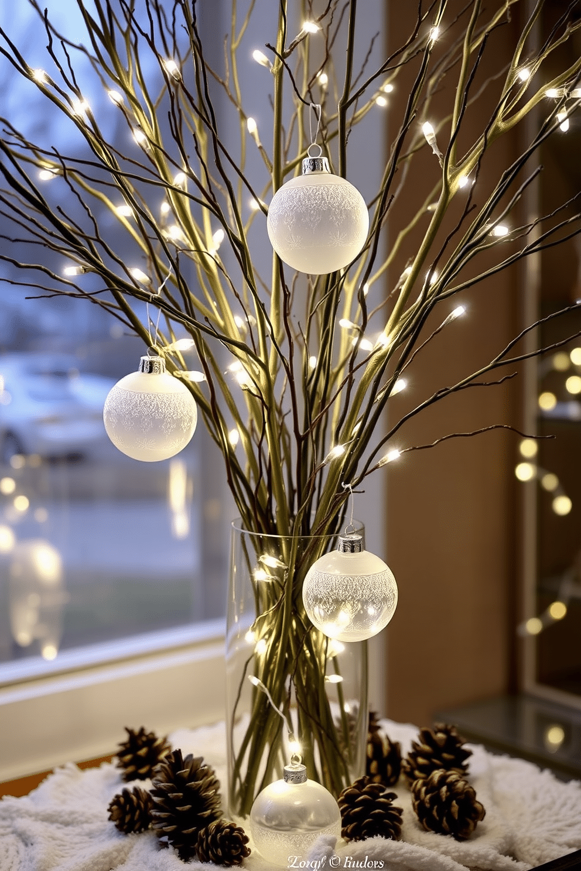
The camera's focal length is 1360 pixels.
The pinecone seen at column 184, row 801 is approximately 5 centimeters in width.
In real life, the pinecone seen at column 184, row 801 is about 8 centimeters long.
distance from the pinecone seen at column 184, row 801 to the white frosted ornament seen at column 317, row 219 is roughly 43 centimeters
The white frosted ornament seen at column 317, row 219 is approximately 6 centimeters in width.
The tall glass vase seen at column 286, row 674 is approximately 10 centimeters in width.
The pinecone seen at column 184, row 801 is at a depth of 98 centimeters.
